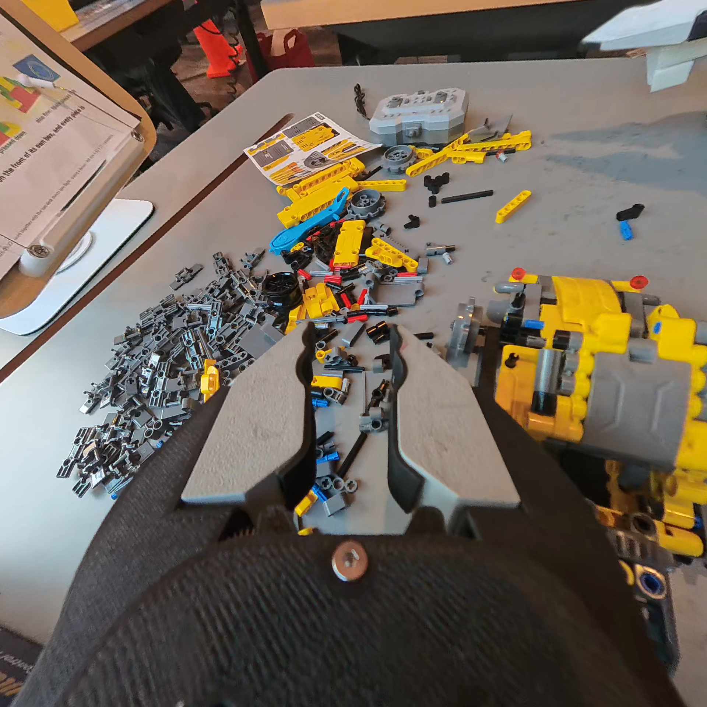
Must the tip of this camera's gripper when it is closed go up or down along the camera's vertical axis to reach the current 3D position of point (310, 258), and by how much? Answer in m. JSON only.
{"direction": "up", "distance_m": 0.078}

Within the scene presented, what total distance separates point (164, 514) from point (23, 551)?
0.26 m

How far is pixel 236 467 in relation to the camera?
0.227 ft

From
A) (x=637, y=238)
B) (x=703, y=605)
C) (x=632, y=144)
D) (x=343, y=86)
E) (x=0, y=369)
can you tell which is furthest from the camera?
(x=343, y=86)

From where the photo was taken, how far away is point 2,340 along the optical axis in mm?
331

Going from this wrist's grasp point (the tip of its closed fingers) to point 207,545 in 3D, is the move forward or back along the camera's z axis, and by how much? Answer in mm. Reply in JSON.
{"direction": "back", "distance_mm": 97}

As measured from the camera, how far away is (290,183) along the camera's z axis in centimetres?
33.2

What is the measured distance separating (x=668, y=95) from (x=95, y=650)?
52.9 centimetres

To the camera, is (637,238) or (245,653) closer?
(245,653)

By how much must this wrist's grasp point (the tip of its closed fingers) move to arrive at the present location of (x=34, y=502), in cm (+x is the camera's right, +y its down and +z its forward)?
(-24.0, 12.7, 7.1)

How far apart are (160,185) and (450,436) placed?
54.5cm

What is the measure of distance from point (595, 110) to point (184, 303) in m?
0.47

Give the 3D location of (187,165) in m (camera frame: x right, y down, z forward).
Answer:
(-0.254, -0.288, 0.453)

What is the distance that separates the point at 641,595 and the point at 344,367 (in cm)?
17.3

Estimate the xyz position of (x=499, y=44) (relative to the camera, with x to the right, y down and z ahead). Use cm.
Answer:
(20.7, -43.9, 42.1)

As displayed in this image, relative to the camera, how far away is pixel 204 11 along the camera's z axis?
4.423ft

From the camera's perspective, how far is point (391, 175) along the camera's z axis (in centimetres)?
33.1

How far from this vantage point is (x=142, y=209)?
0.40m

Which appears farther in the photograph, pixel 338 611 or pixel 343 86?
pixel 343 86

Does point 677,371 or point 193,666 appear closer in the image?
point 193,666

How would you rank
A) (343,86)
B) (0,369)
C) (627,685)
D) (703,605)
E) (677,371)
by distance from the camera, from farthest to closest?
1. (343,86)
2. (0,369)
3. (703,605)
4. (677,371)
5. (627,685)

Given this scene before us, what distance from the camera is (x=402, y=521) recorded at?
169 mm

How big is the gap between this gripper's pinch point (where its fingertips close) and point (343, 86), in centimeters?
52.2

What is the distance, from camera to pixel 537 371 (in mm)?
112

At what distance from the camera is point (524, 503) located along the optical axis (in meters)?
0.06

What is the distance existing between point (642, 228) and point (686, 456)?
22.3 centimetres

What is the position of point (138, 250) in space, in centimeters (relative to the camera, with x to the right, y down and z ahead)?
(-26.5, -12.7, 36.5)
